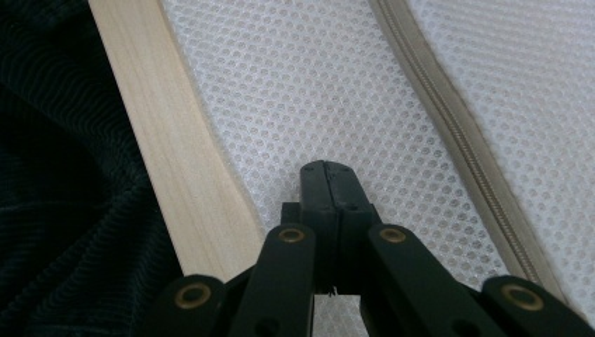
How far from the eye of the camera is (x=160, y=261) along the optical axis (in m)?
0.134

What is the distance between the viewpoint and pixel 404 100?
0.373 ft

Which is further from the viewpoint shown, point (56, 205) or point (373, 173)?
point (56, 205)

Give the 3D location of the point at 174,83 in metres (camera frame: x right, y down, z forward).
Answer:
(-0.049, -0.034, 0.121)

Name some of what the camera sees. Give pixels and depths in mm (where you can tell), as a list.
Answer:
- mesh bag (316,84)
- zipper (459,141): 110 mm

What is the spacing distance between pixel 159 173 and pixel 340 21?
9.1cm

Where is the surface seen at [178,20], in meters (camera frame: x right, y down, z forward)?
(-0.048, -0.060, 0.123)

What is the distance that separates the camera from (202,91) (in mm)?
120

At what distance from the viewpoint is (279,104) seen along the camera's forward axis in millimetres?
117

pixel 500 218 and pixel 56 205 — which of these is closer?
pixel 500 218

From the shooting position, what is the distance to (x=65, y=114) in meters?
0.139

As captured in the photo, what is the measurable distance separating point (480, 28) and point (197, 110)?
0.112 meters

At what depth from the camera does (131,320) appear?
13.6 centimetres

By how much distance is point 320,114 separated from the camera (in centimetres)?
11.5

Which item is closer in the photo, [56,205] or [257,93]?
[257,93]

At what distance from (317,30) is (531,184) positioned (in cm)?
9.6

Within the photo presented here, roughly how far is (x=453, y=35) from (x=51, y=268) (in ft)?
0.645

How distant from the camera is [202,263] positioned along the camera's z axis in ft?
0.372
